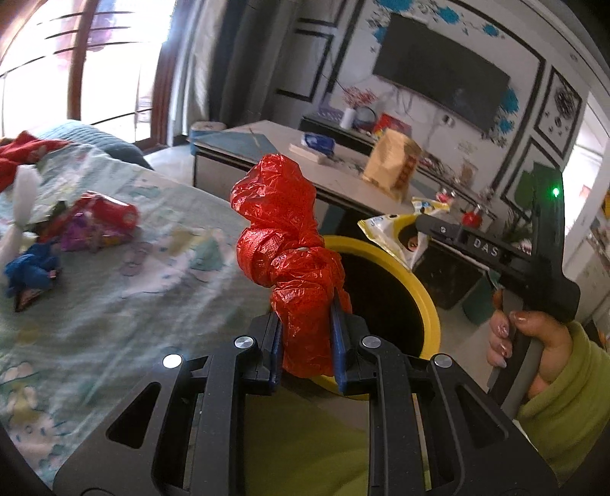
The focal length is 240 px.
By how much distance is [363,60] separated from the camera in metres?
1.680

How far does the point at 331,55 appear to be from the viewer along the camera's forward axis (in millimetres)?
1755

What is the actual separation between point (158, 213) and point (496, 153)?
8.453ft

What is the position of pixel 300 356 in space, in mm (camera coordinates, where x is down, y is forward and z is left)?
(53, 101, 2)

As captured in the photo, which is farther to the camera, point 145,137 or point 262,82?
point 262,82

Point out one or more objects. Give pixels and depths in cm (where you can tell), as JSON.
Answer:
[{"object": "blue scrap", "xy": [31, 271]}, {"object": "green sleeve", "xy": [568, 394]}, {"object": "floral sheet", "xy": [114, 305], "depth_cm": 13.8}, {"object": "yellow-rimmed bin", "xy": [429, 305], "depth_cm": 34.0}, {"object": "crumpled red plastic bag", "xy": [282, 237], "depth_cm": 12.5}]

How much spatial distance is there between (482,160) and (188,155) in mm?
2687

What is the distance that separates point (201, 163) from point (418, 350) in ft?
3.113

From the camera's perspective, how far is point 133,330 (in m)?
0.133

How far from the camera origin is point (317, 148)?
1.008 meters

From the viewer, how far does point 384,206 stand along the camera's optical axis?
0.796 m

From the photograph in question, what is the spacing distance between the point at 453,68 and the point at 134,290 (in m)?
2.481

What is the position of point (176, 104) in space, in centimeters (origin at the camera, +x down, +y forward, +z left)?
(-113.8, 147.3, 105.9)

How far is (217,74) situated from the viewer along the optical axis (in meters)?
1.498

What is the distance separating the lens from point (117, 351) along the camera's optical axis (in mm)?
116

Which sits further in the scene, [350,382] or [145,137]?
[145,137]

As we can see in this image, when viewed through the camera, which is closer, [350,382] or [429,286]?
[350,382]

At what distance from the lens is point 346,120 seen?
73.57 inches
